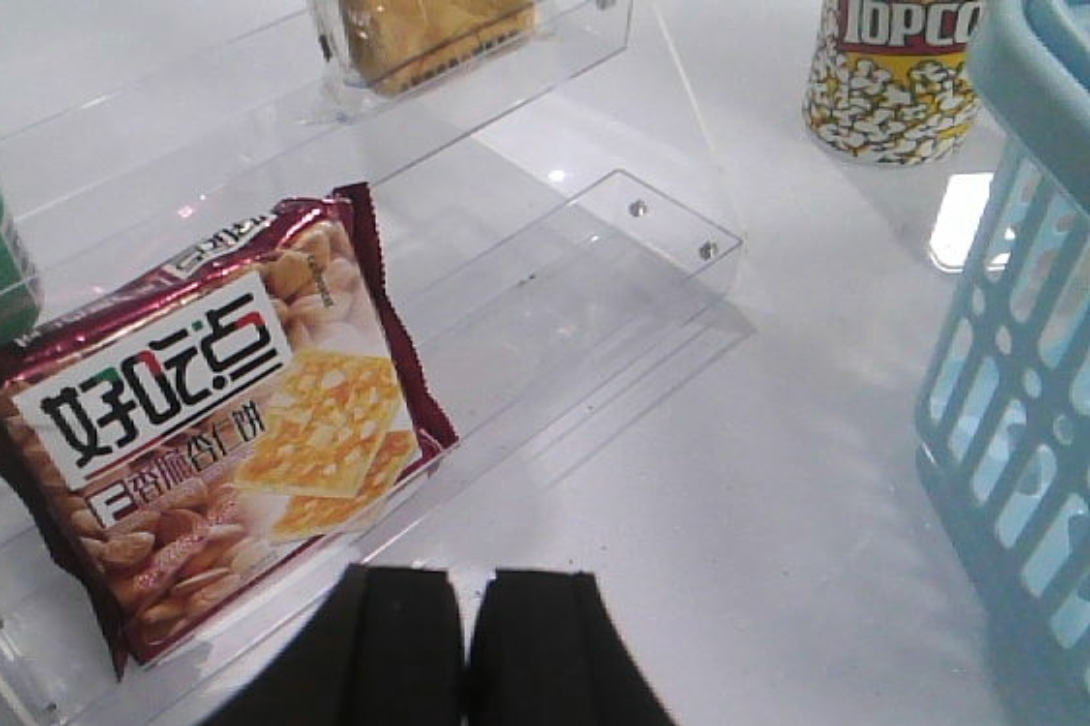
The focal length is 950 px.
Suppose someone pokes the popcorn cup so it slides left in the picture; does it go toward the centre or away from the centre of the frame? toward the centre
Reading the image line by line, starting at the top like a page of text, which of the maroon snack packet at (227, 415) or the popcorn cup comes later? the maroon snack packet
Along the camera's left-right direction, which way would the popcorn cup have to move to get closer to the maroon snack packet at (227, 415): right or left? left
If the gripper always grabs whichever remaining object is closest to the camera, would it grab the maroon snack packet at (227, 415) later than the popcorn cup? no
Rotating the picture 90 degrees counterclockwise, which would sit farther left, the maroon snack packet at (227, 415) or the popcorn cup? the popcorn cup
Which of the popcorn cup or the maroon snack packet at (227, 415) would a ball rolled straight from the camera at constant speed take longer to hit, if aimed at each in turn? the popcorn cup
